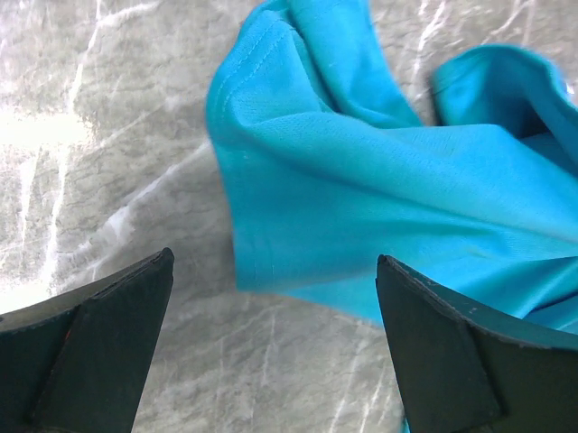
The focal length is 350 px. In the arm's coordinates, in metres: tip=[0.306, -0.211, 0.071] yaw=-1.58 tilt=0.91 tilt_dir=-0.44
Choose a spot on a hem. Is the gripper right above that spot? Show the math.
Hem: at (255, 276)
Going straight down, the gripper lands at: (234, 244)
Gap right in the picture: about 0.010 m
Gap up in the picture: about -0.018 m
Picture right, in the arm's axes = (cos(yaw), sin(yaw)) = (cos(-1.58), sin(-1.58)) = (-0.009, -1.000)
Picture up, in the arm's axes = (-sin(yaw), cos(yaw)) = (1.000, -0.009)
Move = gap right * picture right + gap up * picture up = 0.010 * (-0.009, -1.000) + (-0.018) * (1.000, -0.009) = (-0.018, -0.010) m
Goal = tip + move = (0.306, -0.211) + (-0.018, -0.010) = (0.288, -0.221) m
Distance to move = sqrt((-0.018)^2 + (-0.010)^2) = 0.021 m
Lined up (within 0.02 m)? 0.021 >= 0.02, so no
